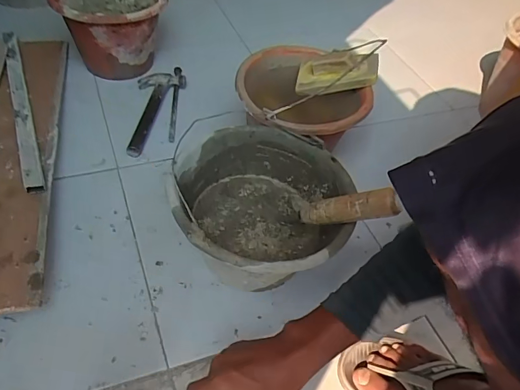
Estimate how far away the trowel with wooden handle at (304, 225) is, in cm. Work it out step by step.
Endpoints: (199, 196), (399, 213)
Actual span: about 28.6 cm
Span in the image = sqrt((399 - 199)^2 + (213 - 196)^2) = 201 px
Focal length: about 390 px
Distance = focal length * actual span / span in the image = 390 * 28.6 / 201 = 55.5 cm
